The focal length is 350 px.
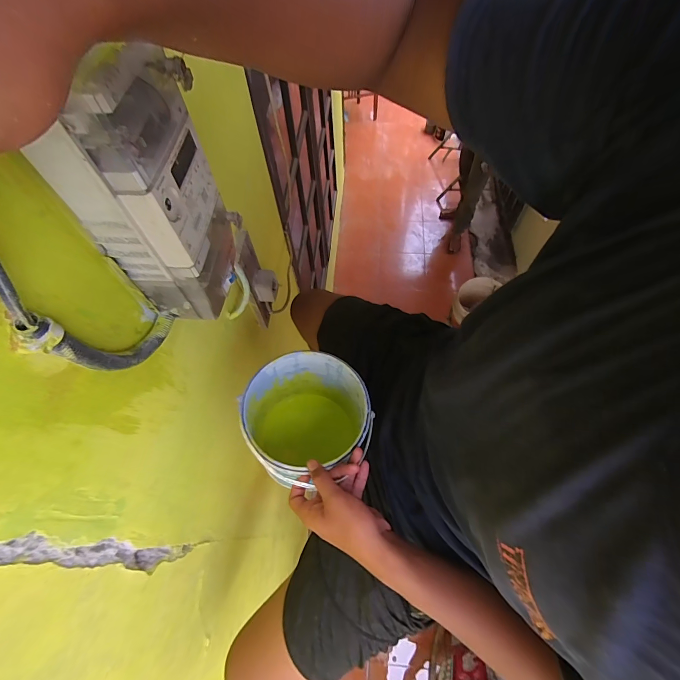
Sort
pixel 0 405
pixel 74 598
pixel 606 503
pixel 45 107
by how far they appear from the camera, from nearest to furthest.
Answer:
pixel 45 107 < pixel 606 503 < pixel 0 405 < pixel 74 598

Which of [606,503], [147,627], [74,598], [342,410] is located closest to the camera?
[606,503]

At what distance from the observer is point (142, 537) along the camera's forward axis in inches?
18.26

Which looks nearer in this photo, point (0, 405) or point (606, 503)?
point (606, 503)

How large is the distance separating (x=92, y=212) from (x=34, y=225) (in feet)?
0.15

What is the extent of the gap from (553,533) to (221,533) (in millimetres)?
690

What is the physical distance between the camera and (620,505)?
17.9 centimetres

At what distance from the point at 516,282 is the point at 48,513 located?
0.46 m

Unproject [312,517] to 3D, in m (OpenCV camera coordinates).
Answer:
(-0.033, 0.211, 0.412)

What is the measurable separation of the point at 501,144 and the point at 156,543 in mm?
627

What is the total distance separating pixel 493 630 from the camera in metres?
0.35

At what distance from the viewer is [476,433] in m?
0.30

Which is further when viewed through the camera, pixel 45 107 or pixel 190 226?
pixel 190 226

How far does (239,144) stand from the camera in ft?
2.93

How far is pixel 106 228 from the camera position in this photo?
13.16 inches

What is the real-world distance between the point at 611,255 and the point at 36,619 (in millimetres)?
532

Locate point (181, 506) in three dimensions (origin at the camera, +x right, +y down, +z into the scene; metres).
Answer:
(-0.257, 0.271, 0.563)

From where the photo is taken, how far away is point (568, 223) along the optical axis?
22.7 cm

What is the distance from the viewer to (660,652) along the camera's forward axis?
17.4 cm

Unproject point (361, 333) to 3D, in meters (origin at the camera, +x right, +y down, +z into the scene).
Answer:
(0.040, -0.013, 0.635)

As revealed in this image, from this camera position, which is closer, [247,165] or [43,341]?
[43,341]

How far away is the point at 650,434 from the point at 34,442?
0.44 m

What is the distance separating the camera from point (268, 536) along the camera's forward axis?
115.2 centimetres
